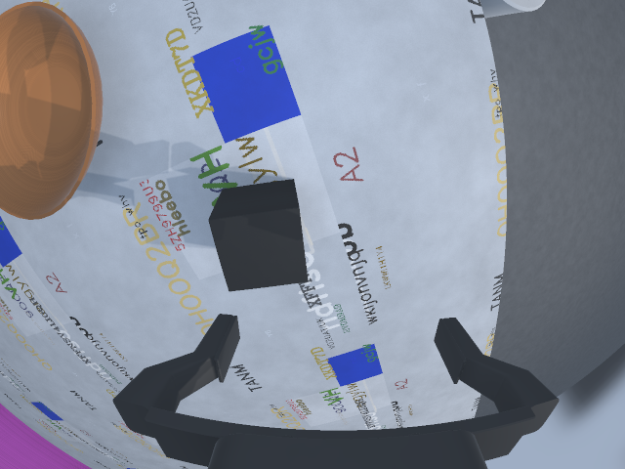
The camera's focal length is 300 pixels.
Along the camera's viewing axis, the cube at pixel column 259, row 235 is 18.6 centimeters out.
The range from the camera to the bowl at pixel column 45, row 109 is 16.5 centimeters.
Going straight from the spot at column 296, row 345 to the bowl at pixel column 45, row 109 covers 34.1 centimeters.
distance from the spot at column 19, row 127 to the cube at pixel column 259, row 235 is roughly 24.4 centimeters
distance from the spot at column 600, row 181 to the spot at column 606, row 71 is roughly 65.4 centimeters
